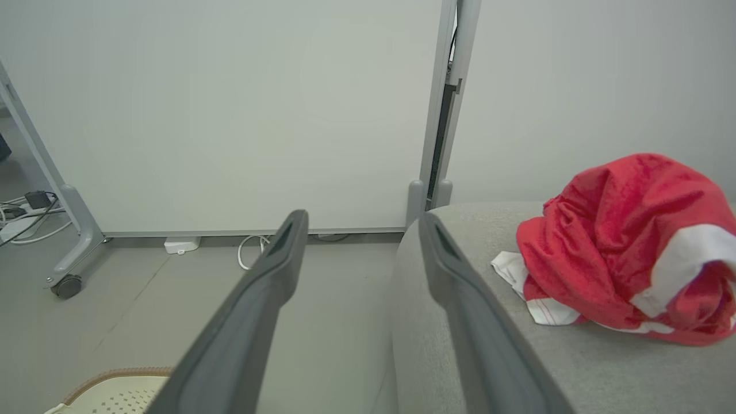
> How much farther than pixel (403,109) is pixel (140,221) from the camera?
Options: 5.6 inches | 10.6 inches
5.6 inches
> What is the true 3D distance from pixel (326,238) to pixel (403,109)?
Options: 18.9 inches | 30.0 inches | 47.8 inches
18.9 inches
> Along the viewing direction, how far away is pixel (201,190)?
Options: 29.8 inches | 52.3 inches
29.8 inches
